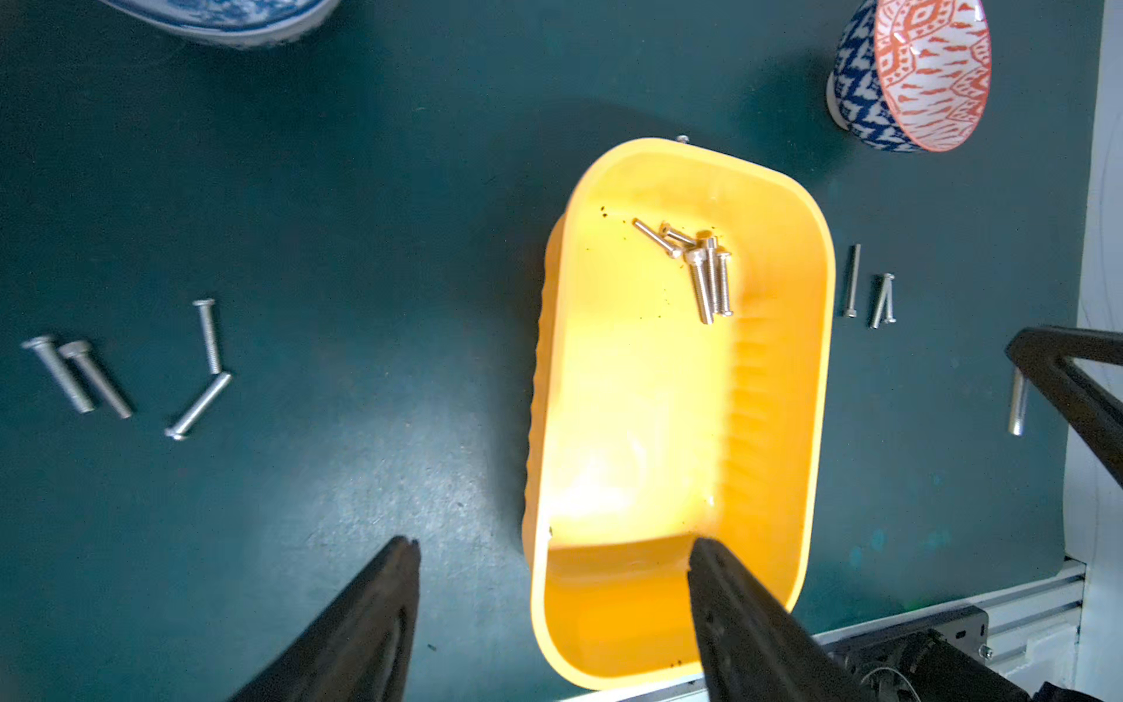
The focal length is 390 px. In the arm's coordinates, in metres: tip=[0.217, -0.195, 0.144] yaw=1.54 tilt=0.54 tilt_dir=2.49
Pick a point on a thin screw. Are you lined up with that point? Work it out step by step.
Thin screw: at (177, 430)
Where the gripper would land: (478, 427)
Offset right in the image ≈ -0.134 m
Offset up in the image ≈ 0.012 m
Image right, in the arm's axes = (cos(yaw), sin(yaw)) = (cos(1.54), sin(1.54)) = (0.031, 1.000)
Image up, in the arm's axes = (-sin(yaw), cos(yaw)) = (-1.000, 0.031)
Move = offset right * image right + offset up * image up = -0.134 * (0.031, 1.000) + 0.012 * (-1.000, 0.031) = (-0.016, -0.134) m
Goal = tip + move = (0.217, -0.195) + (-0.016, -0.134) = (0.201, -0.329) m
Distance to move = sqrt((-0.016)^2 + (-0.134)^2) = 0.135 m
Lined up (within 0.02 m)? 0.135 >= 0.02, so no
